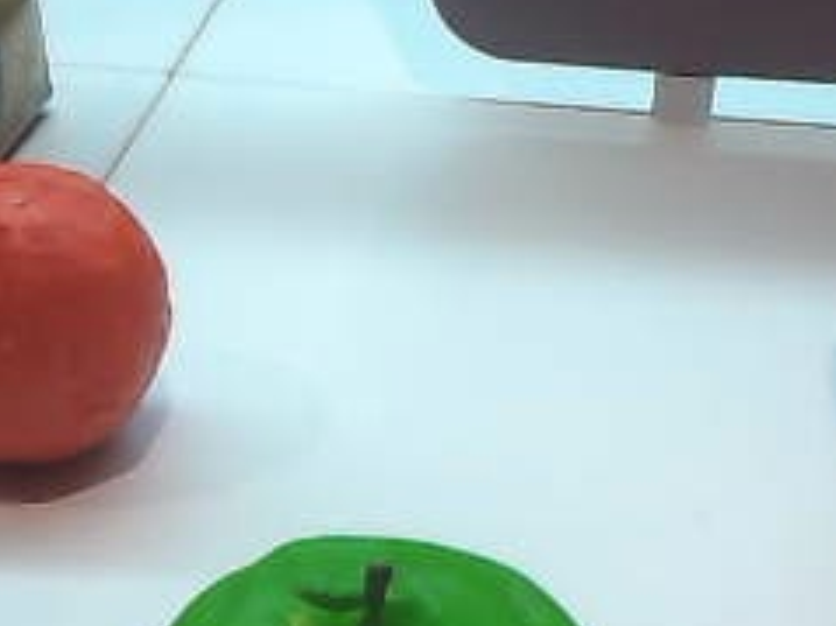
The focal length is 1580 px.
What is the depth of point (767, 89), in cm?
65.6
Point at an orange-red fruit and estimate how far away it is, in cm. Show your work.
Location: (12, 285)
Opposite edges: (6, 162), (6, 459)
Span in pixels = 459 − 162 = 297 px
Real span ≈ 6.8 cm
Depth = focal length × real span / span in pixels = 1580 × 6.8 / 297 = 36.2 cm
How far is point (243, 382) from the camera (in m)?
0.43
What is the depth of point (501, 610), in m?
0.25
